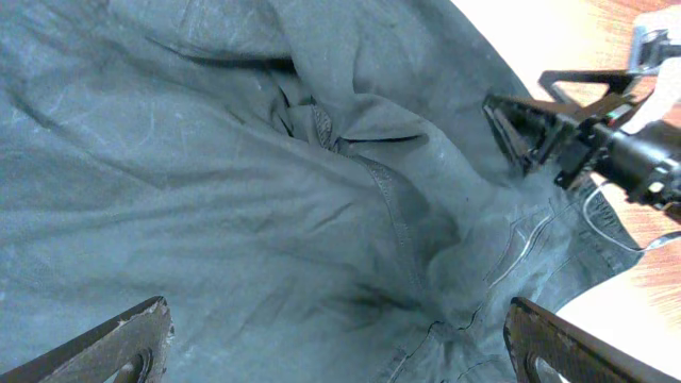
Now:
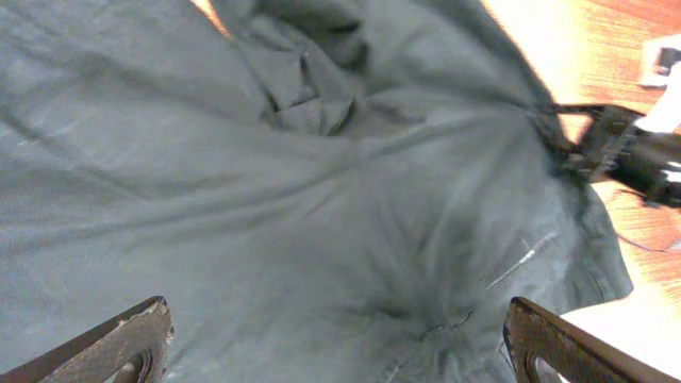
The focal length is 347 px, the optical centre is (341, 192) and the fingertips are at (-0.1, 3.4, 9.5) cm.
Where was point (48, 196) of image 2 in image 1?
[61, 183]
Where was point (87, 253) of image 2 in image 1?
[98, 242]
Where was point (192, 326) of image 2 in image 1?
[200, 315]
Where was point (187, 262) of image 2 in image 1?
[198, 252]
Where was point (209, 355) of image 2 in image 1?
[217, 343]
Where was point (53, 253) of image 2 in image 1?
[64, 241]
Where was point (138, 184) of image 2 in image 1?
[151, 175]
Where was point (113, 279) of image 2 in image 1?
[123, 267]
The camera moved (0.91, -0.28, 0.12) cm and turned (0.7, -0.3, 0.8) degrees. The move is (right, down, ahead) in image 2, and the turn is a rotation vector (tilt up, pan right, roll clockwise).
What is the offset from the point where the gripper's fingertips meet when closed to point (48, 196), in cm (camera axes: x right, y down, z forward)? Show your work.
Same point in image 1: (61, 183)
Lens distortion: small
With the camera's turn undone = (61, 183) rotated by (-0.7, 0.3, -0.8) degrees = (64, 191)
Disparity in x = 64 − 48 = 16 px
Pixels from centre = 64 − 341 = -277 px
Depth = (focal length × move right − pixels from centre × move ahead) / disparity = (347 × 0.91 − (-277) × 0.12) / 16 = (315.77 − (-33.24)) / 16 = 349.01 / 16 = 21.8 cm
Right of the camera ≈ -18.7 cm
Down from the camera ≈ 0.2 cm
From the fingertips = (right, down, depth) − fingertips = (-18.7, 0.2, 21.8) − (-0.1, 3.4, 9.5) = (-18.6, -3.2, 12.3) cm
Is that point where the fingertips would close? no
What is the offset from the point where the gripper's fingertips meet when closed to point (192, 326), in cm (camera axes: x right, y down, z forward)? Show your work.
Same point in image 1: (200, 315)
Lens distortion: small, but the parallax is too slight for a reliable depth
Depth by eye ≈ 25.0 cm
Right of the camera ≈ -10.9 cm
Down from the camera ≈ 9.7 cm
From the fingertips = (right, down, depth) − fingertips = (-10.9, 9.7, 25.0) − (-0.1, 3.4, 9.5) = (-10.8, 6.3, 15.5) cm
Is that point where the fingertips would close? no
